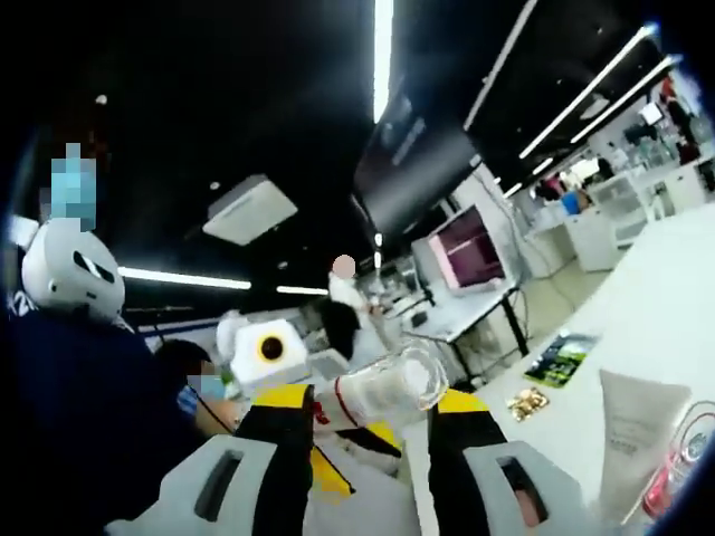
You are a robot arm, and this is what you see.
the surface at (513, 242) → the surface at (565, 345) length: 339 cm
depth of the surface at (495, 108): 268 cm
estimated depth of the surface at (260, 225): 276 cm
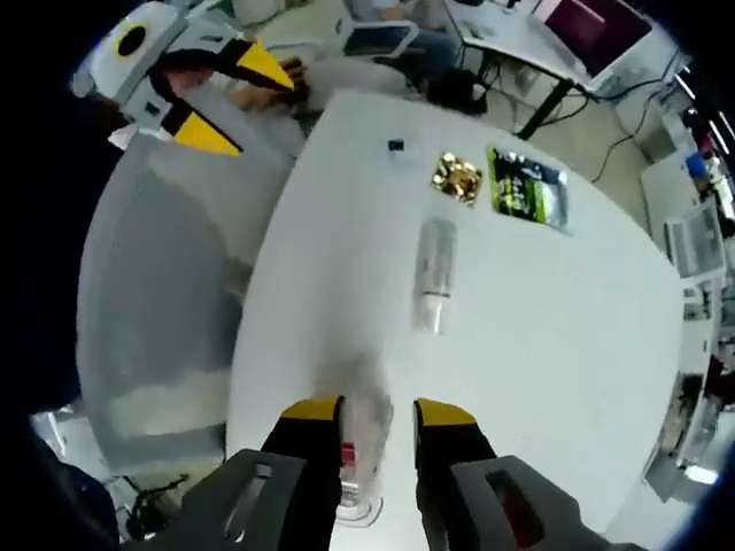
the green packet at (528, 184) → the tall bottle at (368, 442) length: 42 cm
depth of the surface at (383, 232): 28 cm
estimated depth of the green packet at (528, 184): 30 cm
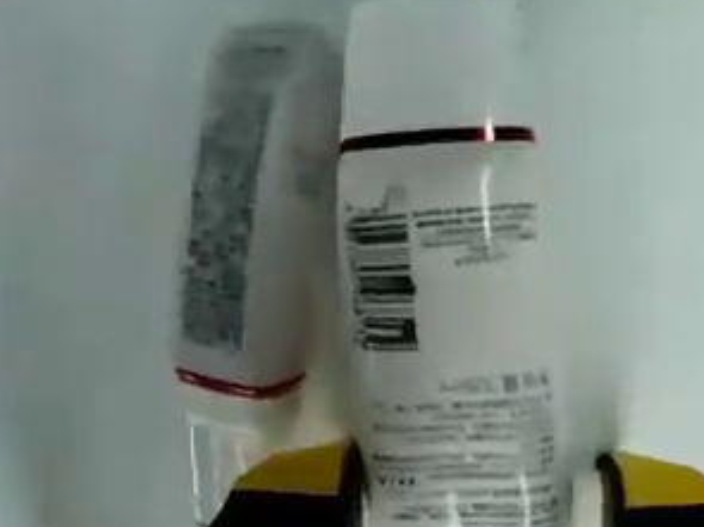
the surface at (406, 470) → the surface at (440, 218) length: 5 cm
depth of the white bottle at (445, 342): 10 cm
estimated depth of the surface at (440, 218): 9 cm
